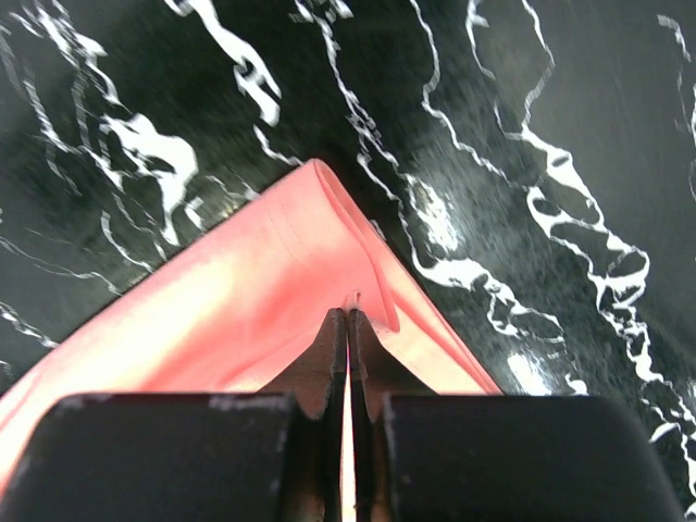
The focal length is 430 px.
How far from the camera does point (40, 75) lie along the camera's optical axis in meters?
0.167

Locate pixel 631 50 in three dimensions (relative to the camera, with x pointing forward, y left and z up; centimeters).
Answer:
(15.5, -10.3, 7.9)

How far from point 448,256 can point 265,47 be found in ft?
0.376

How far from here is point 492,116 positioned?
16.7 centimetres

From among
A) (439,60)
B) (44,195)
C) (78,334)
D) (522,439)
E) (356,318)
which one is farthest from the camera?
(78,334)

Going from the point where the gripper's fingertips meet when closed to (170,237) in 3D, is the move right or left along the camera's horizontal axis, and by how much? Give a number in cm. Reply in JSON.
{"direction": "left", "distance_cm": 8.2}

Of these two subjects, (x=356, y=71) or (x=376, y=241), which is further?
(x=376, y=241)

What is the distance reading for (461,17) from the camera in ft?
0.502

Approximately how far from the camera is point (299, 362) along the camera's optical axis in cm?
9.7

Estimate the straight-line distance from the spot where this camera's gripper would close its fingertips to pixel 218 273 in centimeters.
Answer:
7.4

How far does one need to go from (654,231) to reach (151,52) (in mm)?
221

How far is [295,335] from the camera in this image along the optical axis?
8.06 inches

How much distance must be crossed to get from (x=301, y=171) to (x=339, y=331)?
0.271 feet

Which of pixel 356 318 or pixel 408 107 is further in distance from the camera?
pixel 408 107

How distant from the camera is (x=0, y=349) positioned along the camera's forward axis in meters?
0.228

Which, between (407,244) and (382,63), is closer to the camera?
(382,63)

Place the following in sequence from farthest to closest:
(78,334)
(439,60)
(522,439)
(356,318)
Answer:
(78,334)
(439,60)
(356,318)
(522,439)

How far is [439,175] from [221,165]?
3.63 inches

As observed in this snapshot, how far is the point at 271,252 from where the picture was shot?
18.6cm

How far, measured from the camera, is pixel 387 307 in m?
0.195

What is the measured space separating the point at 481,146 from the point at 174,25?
0.416 feet

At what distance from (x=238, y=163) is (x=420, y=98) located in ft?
0.259

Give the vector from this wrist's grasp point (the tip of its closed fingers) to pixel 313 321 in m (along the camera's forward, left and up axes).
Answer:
(0.052, 0.016, -0.007)

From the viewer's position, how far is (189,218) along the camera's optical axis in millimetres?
191

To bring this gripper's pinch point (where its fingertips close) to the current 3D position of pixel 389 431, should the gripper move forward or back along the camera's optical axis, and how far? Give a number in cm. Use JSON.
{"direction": "back", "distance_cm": 11.5}

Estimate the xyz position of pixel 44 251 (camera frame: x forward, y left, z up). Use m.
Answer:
(0.201, 0.147, 0.007)

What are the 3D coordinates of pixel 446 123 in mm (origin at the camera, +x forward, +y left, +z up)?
(169, -37, 57)
